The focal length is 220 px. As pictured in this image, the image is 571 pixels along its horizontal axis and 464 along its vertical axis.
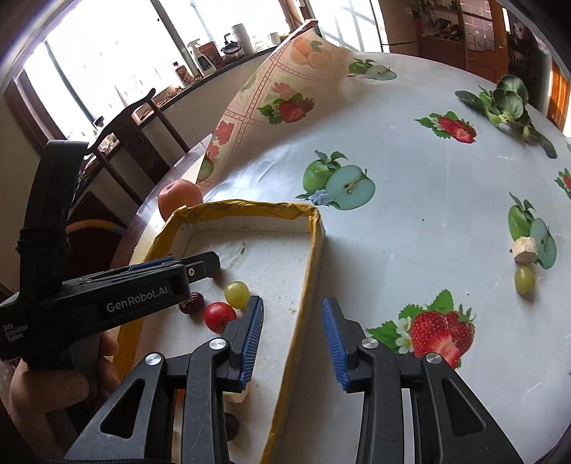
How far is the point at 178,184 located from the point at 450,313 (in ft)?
1.159

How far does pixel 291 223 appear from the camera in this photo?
0.734 ft

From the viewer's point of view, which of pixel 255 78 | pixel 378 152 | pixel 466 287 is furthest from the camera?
pixel 255 78

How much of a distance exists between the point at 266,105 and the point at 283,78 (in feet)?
0.212

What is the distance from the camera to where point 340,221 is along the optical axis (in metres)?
0.224

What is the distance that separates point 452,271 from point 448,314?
0.041 meters

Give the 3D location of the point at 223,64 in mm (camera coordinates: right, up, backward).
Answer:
(-398, 1070, -921)

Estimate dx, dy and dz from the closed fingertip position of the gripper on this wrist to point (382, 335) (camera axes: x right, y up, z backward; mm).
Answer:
(72, -36, -26)

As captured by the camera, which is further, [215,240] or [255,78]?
[255,78]

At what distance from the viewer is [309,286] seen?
0.160 metres

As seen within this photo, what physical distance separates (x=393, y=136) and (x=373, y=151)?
39mm

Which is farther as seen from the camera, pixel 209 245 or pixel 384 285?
pixel 209 245

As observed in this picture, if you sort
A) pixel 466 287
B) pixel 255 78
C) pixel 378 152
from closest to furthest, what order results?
pixel 466 287
pixel 378 152
pixel 255 78

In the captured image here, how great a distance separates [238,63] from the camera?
36.57 inches

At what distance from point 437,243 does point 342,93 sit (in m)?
0.281

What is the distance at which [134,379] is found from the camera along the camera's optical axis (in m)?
0.050

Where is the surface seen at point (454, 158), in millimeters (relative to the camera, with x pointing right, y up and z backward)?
(196, 104, -194)

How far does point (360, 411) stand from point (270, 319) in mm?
112

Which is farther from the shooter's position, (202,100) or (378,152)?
(202,100)

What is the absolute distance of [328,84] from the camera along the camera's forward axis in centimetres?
30.9

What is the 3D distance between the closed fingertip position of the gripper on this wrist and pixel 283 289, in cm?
7.3

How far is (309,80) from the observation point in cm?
31.6

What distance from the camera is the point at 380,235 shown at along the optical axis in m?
0.202

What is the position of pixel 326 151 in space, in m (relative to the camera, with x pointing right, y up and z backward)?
(0.046, 0.123, -0.267)

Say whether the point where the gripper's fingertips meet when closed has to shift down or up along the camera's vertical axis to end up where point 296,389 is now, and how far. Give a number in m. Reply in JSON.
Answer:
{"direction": "down", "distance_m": 0.080}

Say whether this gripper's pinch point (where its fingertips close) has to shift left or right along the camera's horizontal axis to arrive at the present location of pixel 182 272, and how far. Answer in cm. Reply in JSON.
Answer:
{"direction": "left", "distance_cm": 5.5}

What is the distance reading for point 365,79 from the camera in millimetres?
288
